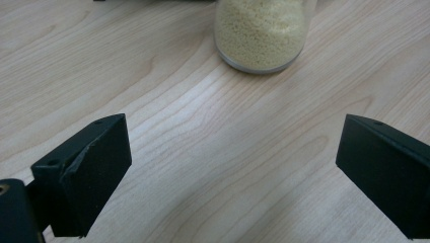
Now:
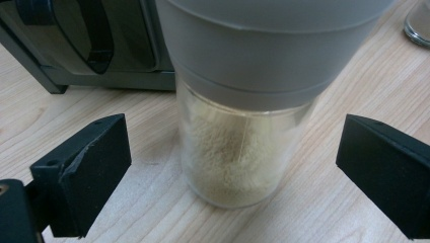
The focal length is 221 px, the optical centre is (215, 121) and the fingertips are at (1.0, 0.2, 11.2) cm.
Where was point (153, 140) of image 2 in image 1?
[186, 33]
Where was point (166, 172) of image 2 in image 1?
[199, 54]
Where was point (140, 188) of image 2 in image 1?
[175, 66]
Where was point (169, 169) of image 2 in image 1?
[201, 52]
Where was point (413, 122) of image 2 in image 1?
[421, 30]
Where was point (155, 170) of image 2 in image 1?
[188, 53]
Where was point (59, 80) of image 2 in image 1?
out of view
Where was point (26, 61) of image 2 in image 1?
out of view
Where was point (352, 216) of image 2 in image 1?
[363, 87]
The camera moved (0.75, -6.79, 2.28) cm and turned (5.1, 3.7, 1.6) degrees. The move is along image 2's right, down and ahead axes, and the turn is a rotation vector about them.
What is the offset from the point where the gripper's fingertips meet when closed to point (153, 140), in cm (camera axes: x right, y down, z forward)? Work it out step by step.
Same point in image 1: (186, 33)
Lens distortion: small
With the camera's turn undone = (186, 33) rotated by (-5.1, -3.7, -1.6) degrees = (170, 55)
Shift in y = 55 - 140 = -85 px
Pixels from centre = 55 - 121 = -66 px
Depth = (focal length × move down - pixels from centre × move ahead) / shift = (221 × (-6.79) - (-66) × 2.28) / (-85) = (-1500.59 - (-150.48)) / (-85) = -1350.11 / (-85) = 15.9 cm
Right of the camera = (x - centre x) × depth / focal length = (153 - 215) × 15.9 / 221 = -4.5 cm
Down from the camera = (y - centre y) × depth / focal length = (140 - 121) × 15.9 / 221 = 1.4 cm
Offset = (right, down, depth) - fingertips = (-4.5, 1.4, 15.9) - (1.0, 0.2, 11.2) = (-5.5, 1.2, 4.7) cm
Between the fingers? no
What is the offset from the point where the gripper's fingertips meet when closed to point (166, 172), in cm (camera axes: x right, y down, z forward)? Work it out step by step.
Same point in image 1: (199, 54)
Lens distortion: small
With the camera's turn undone = (199, 54) rotated by (-5.1, -3.7, -1.6) degrees = (184, 75)
Shift in y = 75 - 172 = -97 px
Pixels from centre = 75 - 121 = -46 px
Depth = (focal length × move down - pixels from centre × move ahead) / shift = (221 × (-6.79) - (-46) × 2.28) / (-97) = (-1500.59 - (-104.88)) / (-97) = -1395.71 / (-97) = 14.4 cm
Right of the camera = (x - centre x) × depth / focal length = (166 - 215) × 14.4 / 221 = -3.2 cm
Down from the camera = (y - centre y) × depth / focal length = (172 - 121) × 14.4 / 221 = 3.3 cm
Offset = (right, down, depth) - fingertips = (-3.2, 3.3, 14.4) - (1.0, 0.2, 11.2) = (-4.2, 3.1, 3.2) cm
Between the fingers? no
